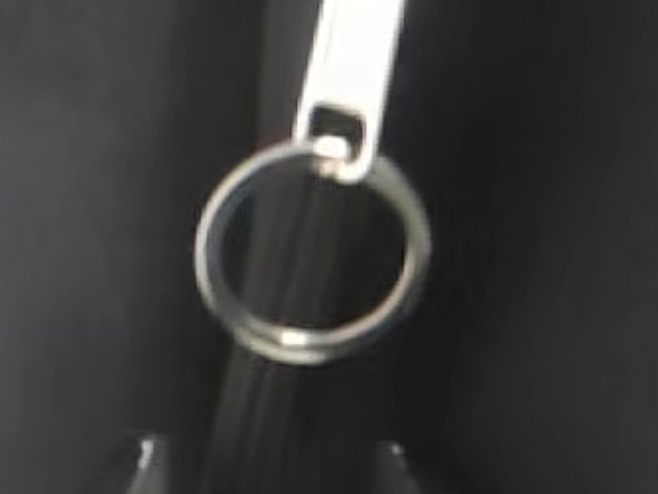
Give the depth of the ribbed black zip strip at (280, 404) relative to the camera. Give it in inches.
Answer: 4.3 in.
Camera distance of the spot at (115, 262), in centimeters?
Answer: 12.0 cm.
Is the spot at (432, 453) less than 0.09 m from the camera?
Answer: Nope.
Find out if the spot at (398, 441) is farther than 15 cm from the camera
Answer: Nope.
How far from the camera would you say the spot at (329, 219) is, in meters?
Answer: 0.104 m.
